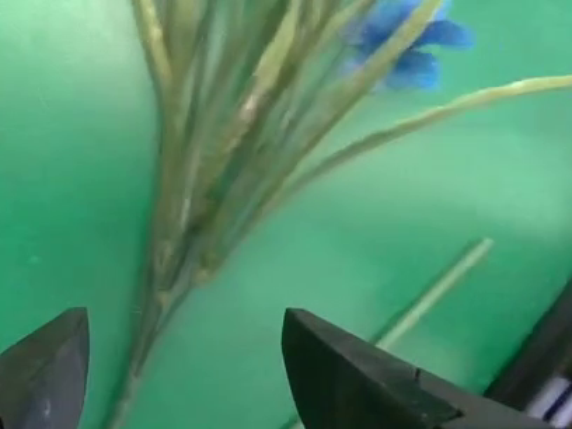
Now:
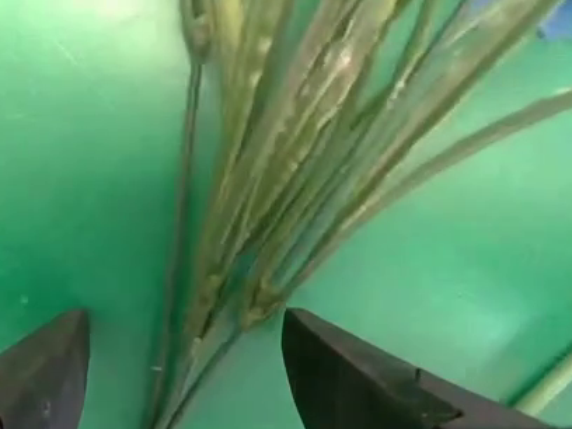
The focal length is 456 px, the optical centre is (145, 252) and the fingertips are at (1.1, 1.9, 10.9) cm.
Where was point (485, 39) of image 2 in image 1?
[344, 99]
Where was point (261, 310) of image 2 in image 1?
[207, 271]
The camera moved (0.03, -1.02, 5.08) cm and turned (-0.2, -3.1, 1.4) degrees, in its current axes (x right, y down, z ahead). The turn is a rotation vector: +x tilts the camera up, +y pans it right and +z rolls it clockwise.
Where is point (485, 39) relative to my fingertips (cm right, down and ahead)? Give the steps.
Same point in image 1: (344, 99)
Lens distortion: small
With the camera's turn undone = (344, 99) rotated by (0.2, 3.1, -1.4) degrees = (370, 88)
Parallax in x = 370 - 485 = -115 px
Pixels from centre = 370 - 145 = 225 px
Depth = (focal length · move right - pixels from centre · move ahead) / parallax = (456 · 0.03 - 225 · 5.08) / (-115) = (13.68 - 1143) / (-115) = -1129.32 / (-115) = 9.8 cm
Right of the camera ≈ 7.5 cm
Down from the camera ≈ -4.7 cm
From the fingertips = (right, down, depth) - fingertips = (7.5, -4.7, 9.8) - (1.1, 1.9, 10.9) = (6.4, -6.6, -1.1) cm
Between the fingers? no
